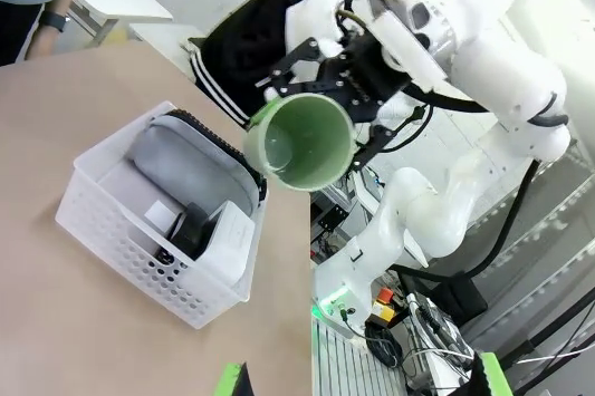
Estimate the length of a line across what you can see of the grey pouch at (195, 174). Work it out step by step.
Physical size ≈ 10.8 cm
Opposite edges: (176, 200), (223, 140)
Size in pixels = √((223 - 176)² + (200 - 140)²) = 76 px
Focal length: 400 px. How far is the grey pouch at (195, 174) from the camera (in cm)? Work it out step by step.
Distance from the camera = focal length · physical size / size in pixels = 400 · 10.8 / 76 = 56.8 cm
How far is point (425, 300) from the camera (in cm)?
146.1
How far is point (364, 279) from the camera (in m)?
1.012
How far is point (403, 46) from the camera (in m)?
0.333
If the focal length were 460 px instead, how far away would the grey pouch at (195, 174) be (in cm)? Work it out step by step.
Distance from the camera = focal length · physical size / size in pixels = 460 · 10.8 / 76 = 65.4 cm
